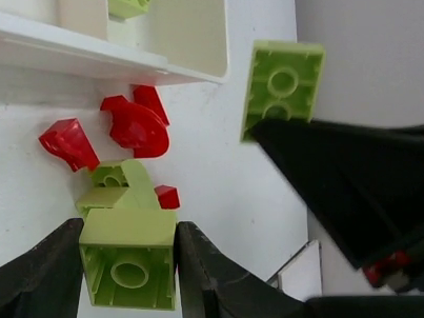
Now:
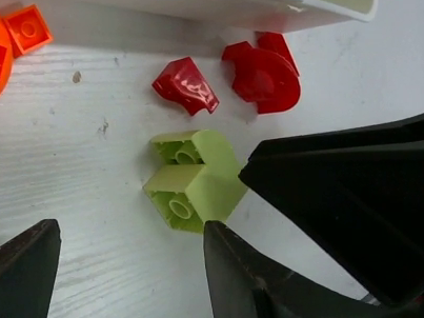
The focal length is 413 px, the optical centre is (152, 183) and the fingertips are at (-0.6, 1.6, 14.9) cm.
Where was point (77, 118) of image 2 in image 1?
out of view
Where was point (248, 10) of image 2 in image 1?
[123, 70]
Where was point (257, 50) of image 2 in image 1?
[131, 104]
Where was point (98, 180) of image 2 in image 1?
out of view
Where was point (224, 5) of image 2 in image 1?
[101, 66]
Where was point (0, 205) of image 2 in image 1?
out of view
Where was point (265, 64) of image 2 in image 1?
[139, 117]
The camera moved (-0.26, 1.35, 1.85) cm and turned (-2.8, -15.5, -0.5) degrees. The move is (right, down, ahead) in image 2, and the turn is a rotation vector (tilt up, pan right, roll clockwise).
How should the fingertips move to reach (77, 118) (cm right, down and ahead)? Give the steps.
Same point in image 1: out of view, so can't triangulate
Depth ~ 19.1 cm
Right of the camera = (x - centre x) * depth / focal length = (77 - 152) * 19.1 / 413 = -3.5 cm
Down from the camera = (y - centre y) * depth / focal length = (118 - 183) * 19.1 / 413 = -3.0 cm
Offset = (right, down, depth) - fingertips = (-3.5, -3.0, 19.1) - (-0.6, 1.6, 14.9) = (-2.9, -4.6, 4.2) cm
Would the fingertips close on that exact spot? no
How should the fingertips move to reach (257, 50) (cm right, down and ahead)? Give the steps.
Same point in image 1: (131, 104)
Lens distortion: small
Corrected for the turn = (131, 104) rotated by (2.8, 15.5, 0.5) degrees = (245, 81)
Parallax in y = 81 - 50 = 31 px
Pixels from centre = 81 - 183 = -102 px
Depth = (focal length * move down - pixels from centre * move ahead) / parallax = (413 * 1.35 - (-102) * 1.85) / 31 = (557.55 - (-188.7)) / 31 = 746.25 / 31 = 24.1 cm
Right of the camera = (x - centre x) * depth / focal length = (257 - 152) * 24.1 / 413 = 6.1 cm
Down from the camera = (y - centre y) * depth / focal length = (50 - 183) * 24.1 / 413 = -7.8 cm
Offset = (right, down, depth) - fingertips = (6.1, -7.8, 24.1) - (-0.6, 1.6, 14.9) = (6.7, -9.4, 9.2) cm
Would the fingertips close on that exact spot? no
